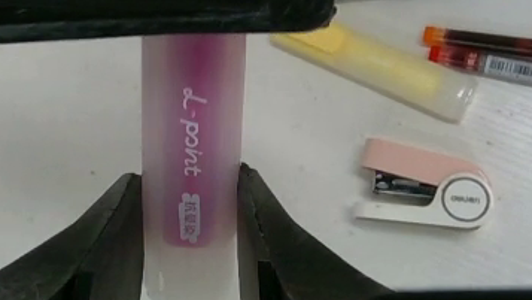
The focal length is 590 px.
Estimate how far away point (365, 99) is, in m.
0.328
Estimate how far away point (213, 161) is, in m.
0.136
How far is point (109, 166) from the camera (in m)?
0.382
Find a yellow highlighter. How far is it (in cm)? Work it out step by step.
Position in the image: (400, 75)
Edge pixels: (365, 83), (382, 42)
Size in the image = √((382 - 365)² + (83 - 42)²) = 44 px
Real size ≈ 2.4 cm
Distance = focal length · real size / size in the image = 590 · 2.4 / 44 = 32.2 cm
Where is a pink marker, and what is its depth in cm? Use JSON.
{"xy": [191, 70], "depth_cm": 12.8}
